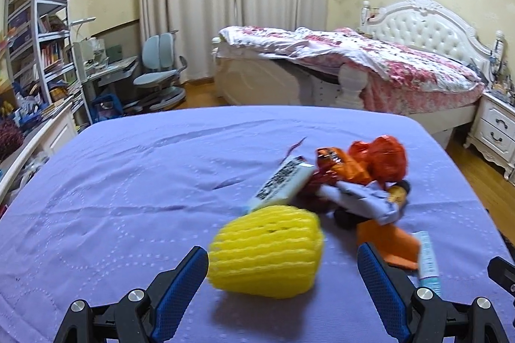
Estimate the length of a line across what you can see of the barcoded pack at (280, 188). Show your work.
Actual span ≈ 2.7 cm
Opposite edges: (269, 179), (293, 199)
Apparent span = √((293 − 269)² + (199 − 179)²) = 31 px
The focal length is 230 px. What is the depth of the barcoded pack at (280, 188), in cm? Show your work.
Distance = focal length × actual span / apparent span = 230 × 2.7 / 31 = 20.0 cm
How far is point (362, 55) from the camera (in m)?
0.561
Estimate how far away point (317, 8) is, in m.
2.505
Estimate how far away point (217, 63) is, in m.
1.881
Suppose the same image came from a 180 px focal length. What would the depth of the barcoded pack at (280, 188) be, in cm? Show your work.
Distance = focal length × actual span / apparent span = 180 × 2.7 / 31 = 15.7 cm
